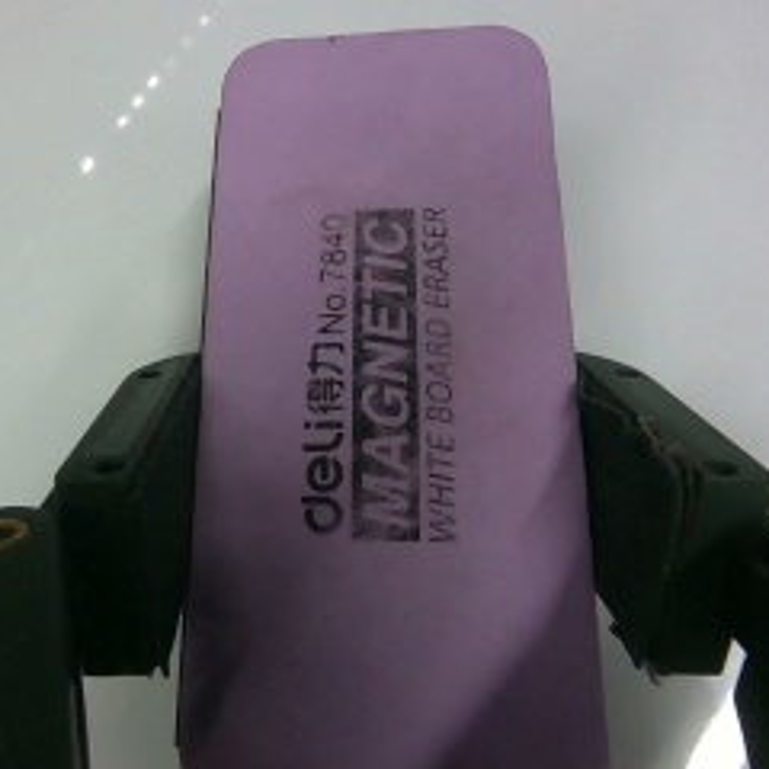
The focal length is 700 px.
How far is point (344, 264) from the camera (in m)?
0.089
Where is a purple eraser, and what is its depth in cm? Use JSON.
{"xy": [392, 648], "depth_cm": 7.6}
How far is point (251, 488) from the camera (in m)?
0.082
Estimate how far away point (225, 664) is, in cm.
7.7
